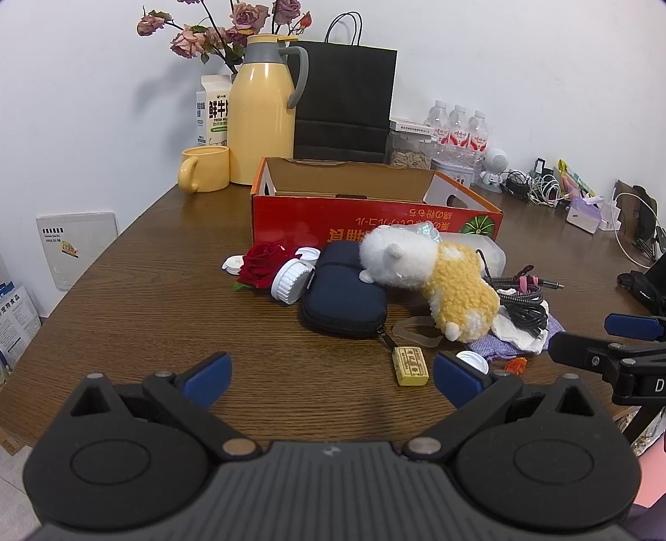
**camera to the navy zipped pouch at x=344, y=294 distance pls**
about 267 millimetres

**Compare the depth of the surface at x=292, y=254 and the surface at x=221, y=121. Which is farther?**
the surface at x=221, y=121

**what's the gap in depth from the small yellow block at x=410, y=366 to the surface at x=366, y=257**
about 49 millimetres

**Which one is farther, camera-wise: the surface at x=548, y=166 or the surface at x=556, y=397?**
the surface at x=548, y=166

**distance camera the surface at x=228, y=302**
about 285 millimetres

